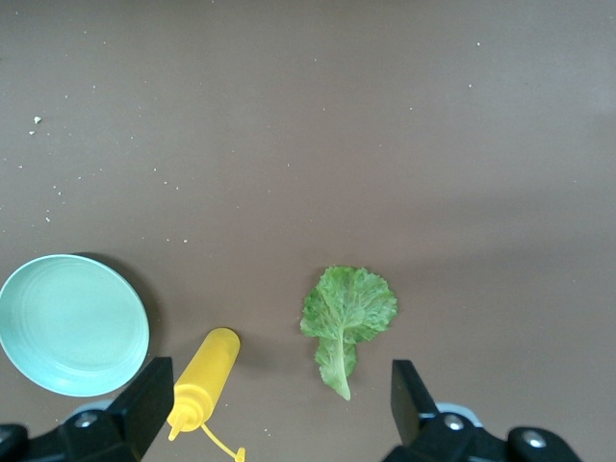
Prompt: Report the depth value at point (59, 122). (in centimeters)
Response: 45.0 cm

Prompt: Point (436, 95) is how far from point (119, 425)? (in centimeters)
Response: 43.9 cm

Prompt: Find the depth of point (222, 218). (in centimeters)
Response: 46.8 cm

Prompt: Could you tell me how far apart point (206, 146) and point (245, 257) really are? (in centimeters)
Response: 14.5 cm

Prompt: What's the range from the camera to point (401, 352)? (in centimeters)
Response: 49.9 cm

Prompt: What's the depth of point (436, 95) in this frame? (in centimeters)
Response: 43.3 cm

